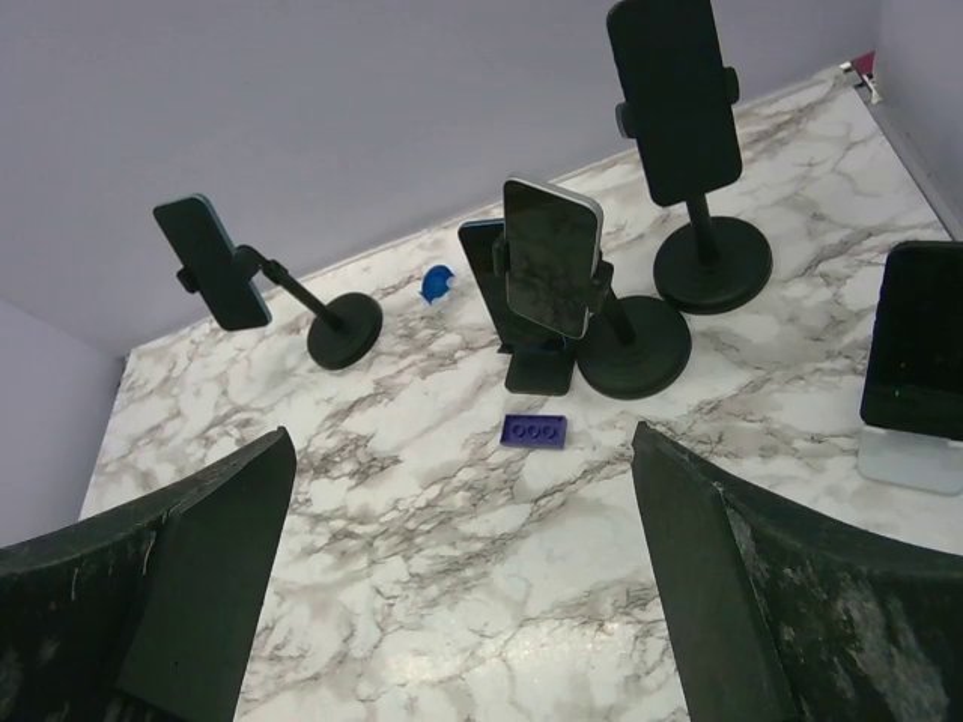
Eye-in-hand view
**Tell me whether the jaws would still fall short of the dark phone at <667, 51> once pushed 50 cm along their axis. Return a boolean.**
False

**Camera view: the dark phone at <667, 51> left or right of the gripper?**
Right, no doubt.

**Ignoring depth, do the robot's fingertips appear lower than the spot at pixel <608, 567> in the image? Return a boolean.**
False.

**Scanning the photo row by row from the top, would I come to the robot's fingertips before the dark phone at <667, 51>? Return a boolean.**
False.

